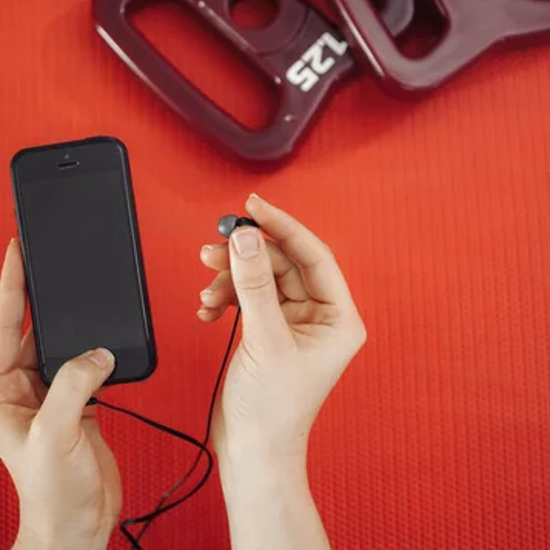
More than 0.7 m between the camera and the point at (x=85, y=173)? No.
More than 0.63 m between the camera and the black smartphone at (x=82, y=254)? No.
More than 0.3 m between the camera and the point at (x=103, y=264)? Yes.
